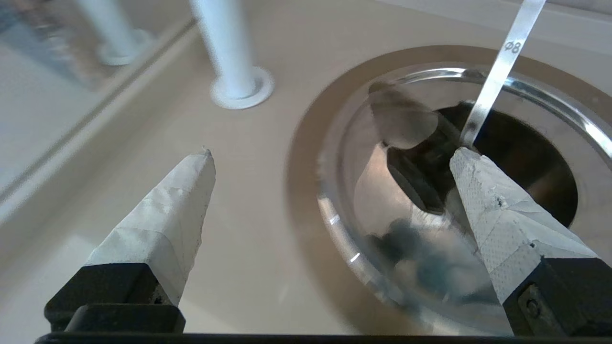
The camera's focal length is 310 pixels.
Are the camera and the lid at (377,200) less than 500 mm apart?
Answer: yep
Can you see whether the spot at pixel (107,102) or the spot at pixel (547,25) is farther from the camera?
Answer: Checking the spot at pixel (107,102) against the spot at pixel (547,25), the farther from the camera turns out to be the spot at pixel (547,25).
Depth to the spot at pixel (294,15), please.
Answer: The scene depth at the spot at pixel (294,15) is 355 mm.
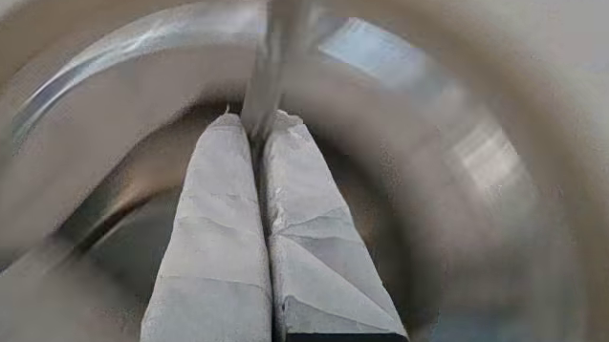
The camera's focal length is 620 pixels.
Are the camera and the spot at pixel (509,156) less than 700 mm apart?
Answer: yep
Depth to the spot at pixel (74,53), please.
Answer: The scene depth at the spot at pixel (74,53) is 262 mm.
